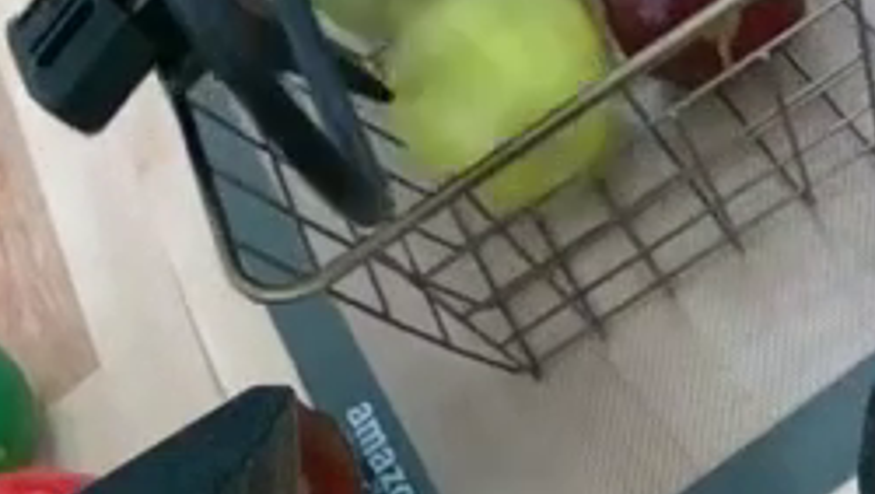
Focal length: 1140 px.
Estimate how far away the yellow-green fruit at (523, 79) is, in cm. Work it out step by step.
Actual size ≈ 7.1 cm
Opposite edges: (399, 142), (600, 42)
Apparent size = √((600 − 399)² + (142 − 42)²) = 225 px
Distance from the camera = focal length × actual size ÷ apparent size = 1140 × 7.1 ÷ 225 = 36.0 cm
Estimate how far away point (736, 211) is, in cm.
36.7
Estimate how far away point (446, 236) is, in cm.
41.1
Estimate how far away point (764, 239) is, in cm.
35.7
